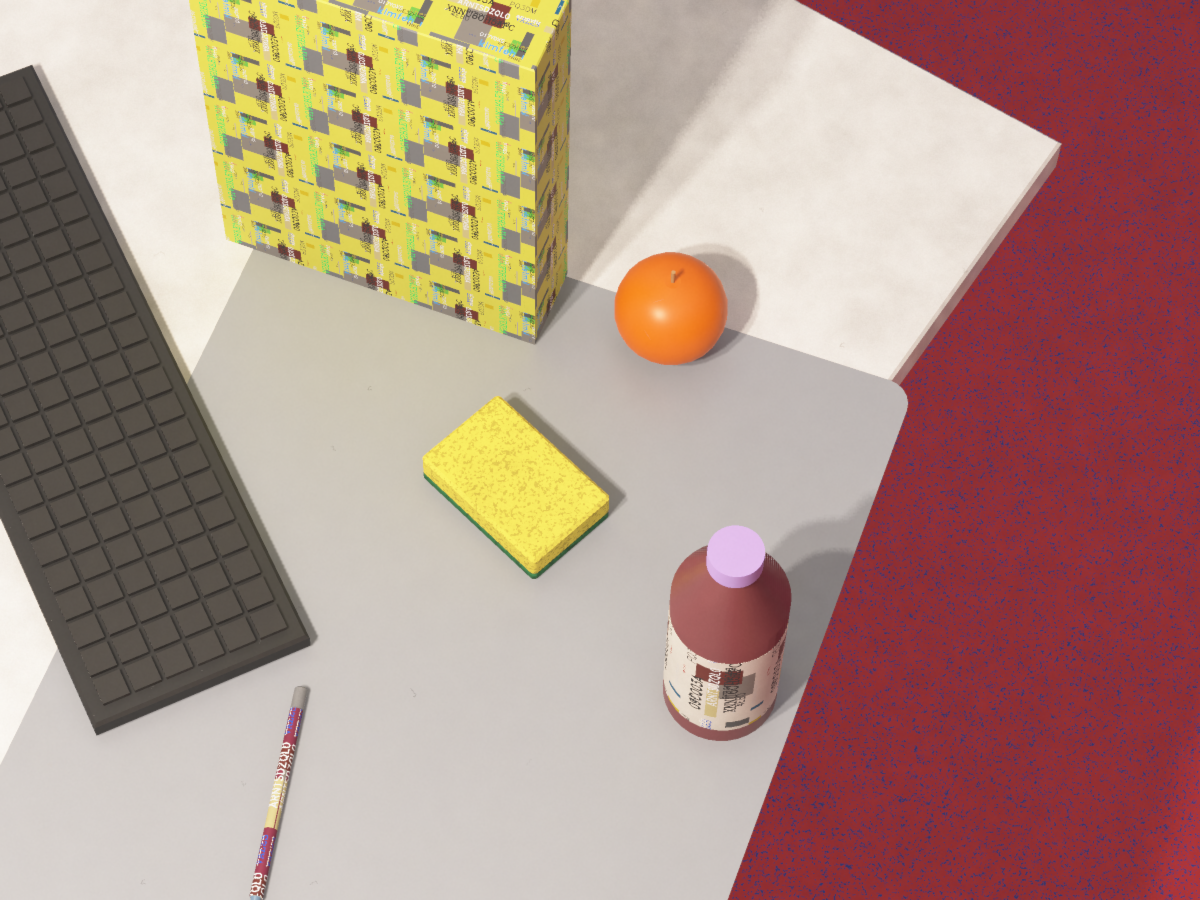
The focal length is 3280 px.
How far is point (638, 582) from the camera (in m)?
1.882
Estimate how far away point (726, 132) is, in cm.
203.1
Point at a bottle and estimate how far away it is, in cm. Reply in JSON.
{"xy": [726, 636], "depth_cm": 172.5}
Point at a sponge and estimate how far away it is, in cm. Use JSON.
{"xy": [516, 487], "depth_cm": 188.2}
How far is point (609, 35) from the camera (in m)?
2.065
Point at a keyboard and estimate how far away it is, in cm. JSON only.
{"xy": [113, 454], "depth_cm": 189.6}
